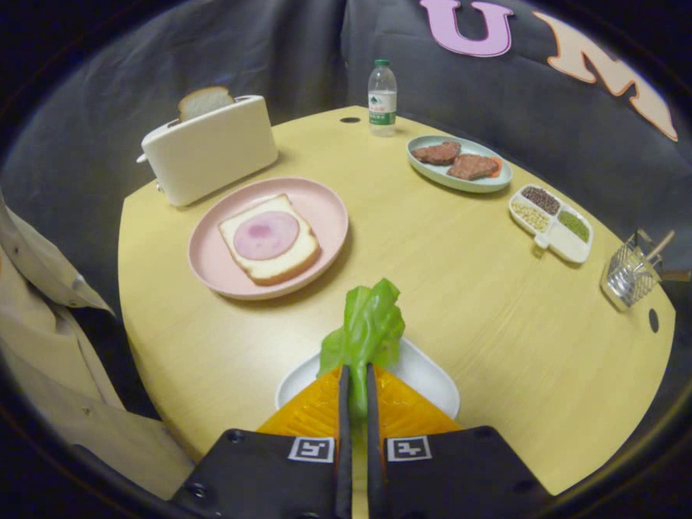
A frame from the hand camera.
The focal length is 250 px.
Find which of the white tray near (433, 379) and the table near (480, 309) lies farther from the camera. -> The table.
I wonder if the pink plate near (317, 208) is further away from the camera than the surface at (234, 338). -> Yes.
Which has the larger distance to the camera, the surface at (211, 111) or the surface at (210, 371)? -> The surface at (211, 111).
Which lies at a shorter distance from the camera: the surface at (515, 108) or the surface at (235, 238)? -> The surface at (235, 238).
Find the distance between the surface at (405, 208) and the camera. I need it in millimeters. -> Around 360 mm.
what depth is the surface at (332, 425) at
I need it in millimeters. -> Around 80 mm.
